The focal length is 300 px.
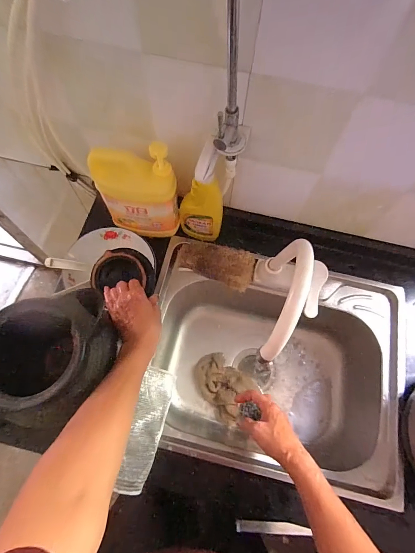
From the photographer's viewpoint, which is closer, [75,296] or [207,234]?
[75,296]

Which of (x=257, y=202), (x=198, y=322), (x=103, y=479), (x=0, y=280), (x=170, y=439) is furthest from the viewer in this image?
(x=0, y=280)

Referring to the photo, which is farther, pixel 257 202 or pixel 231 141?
pixel 257 202

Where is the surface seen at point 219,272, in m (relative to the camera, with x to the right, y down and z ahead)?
(0.025, -0.008, 0.622)

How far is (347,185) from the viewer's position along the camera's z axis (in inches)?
21.84

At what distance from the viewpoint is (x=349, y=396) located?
70.7 cm

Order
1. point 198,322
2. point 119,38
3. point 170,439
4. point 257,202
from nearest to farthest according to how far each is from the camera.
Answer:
point 119,38, point 170,439, point 257,202, point 198,322

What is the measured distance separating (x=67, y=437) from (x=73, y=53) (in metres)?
0.496

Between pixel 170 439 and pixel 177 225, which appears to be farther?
pixel 177 225

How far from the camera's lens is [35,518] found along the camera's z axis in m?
0.266

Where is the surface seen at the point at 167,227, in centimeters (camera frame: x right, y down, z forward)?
(-8.3, -10.3, 62.7)

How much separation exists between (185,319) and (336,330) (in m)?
0.374

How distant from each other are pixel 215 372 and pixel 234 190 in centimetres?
43.1

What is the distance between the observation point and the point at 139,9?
362 millimetres

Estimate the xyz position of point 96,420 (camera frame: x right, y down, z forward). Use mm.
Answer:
(-131, 169, 353)

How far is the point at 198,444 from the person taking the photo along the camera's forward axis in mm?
546

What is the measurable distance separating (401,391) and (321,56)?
605 millimetres

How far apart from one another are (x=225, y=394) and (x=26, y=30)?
29.31 inches

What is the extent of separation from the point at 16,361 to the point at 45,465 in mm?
152

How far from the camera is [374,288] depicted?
0.647m

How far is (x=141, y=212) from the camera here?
57.9cm

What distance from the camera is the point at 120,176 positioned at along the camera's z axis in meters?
0.515

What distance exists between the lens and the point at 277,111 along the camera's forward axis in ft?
1.722
